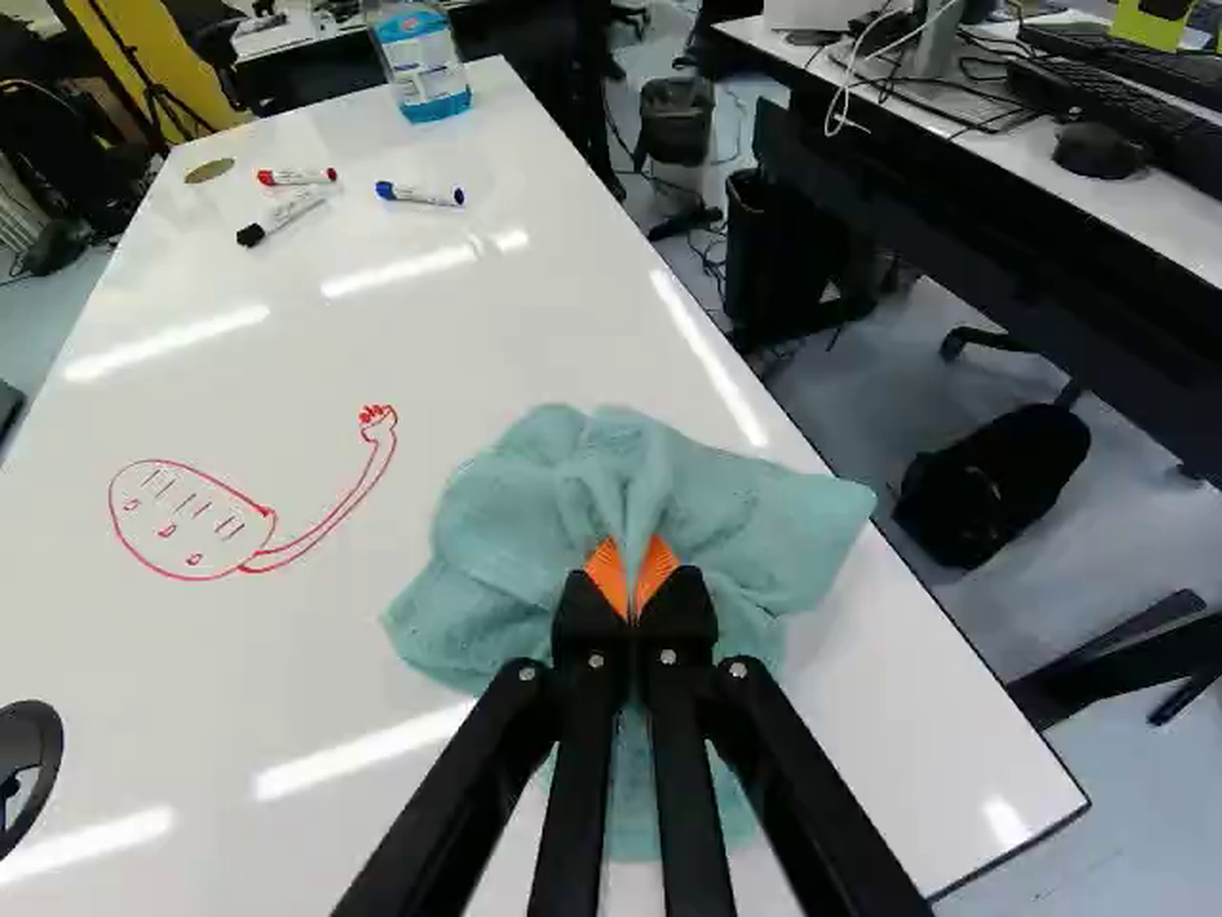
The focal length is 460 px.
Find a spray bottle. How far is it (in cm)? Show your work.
Position in the image: (419, 65)
Endpoints: (389, 72), (454, 51)
Size in the image = √((454 - 389)² + (72 - 51)²) = 68 px
True size ≈ 9.6 cm
Depth = focal length × true size / size in the image = 460 × 9.6 / 68 = 64.9 cm
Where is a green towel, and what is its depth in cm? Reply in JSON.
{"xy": [514, 518], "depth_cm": 20.4}
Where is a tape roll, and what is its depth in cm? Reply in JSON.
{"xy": [209, 170], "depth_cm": 65.1}
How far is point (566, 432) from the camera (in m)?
0.240
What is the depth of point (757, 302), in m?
1.360
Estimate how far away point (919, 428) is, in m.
1.238
